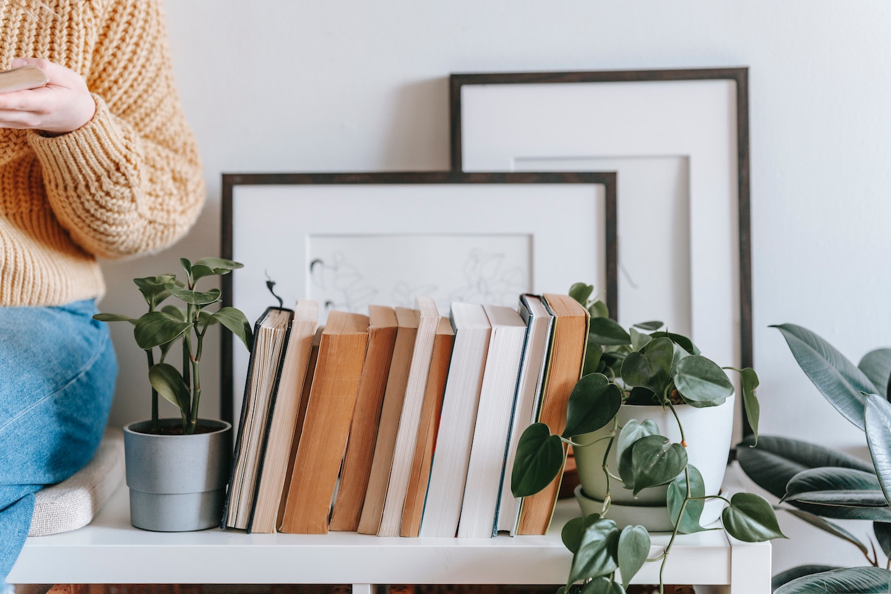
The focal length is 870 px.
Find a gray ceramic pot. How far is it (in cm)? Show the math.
Location: (176, 476)
Edge pixels: (145, 529), (210, 421)
Span in the image = √((210 − 145)² + (529 − 421)²) = 126 px
True span ≈ 11.0 cm
Depth = focal length × true span ÷ span in the image = 870 × 11.0 ÷ 126 = 76.0 cm
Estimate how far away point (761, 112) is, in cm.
99.9
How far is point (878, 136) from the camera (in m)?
0.994
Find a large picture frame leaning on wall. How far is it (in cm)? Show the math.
Location: (410, 241)
Edge pixels: (223, 255), (613, 223)
Span in the image = √((613 − 223)² + (255 − 223)²) = 391 px
True span ≈ 43.6 cm
Depth = focal length × true span ÷ span in the image = 870 × 43.6 ÷ 391 = 97.0 cm
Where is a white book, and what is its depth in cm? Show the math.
Location: (525, 398)
Edge pixels: (503, 530), (541, 298)
Span in the image = √((541 − 503)² + (530 − 298)²) = 235 px
True span ≈ 20.2 cm
Depth = focal length × true span ÷ span in the image = 870 × 20.2 ÷ 235 = 74.8 cm
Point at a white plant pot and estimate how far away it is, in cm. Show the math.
Location: (698, 449)
Edge pixels: (580, 481), (731, 433)
Span in the image = √((731 − 580)² + (481 − 433)²) = 158 px
True span ≈ 13.7 cm
Depth = focal length × true span ÷ span in the image = 870 × 13.7 ÷ 158 = 75.4 cm
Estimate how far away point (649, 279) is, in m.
0.993
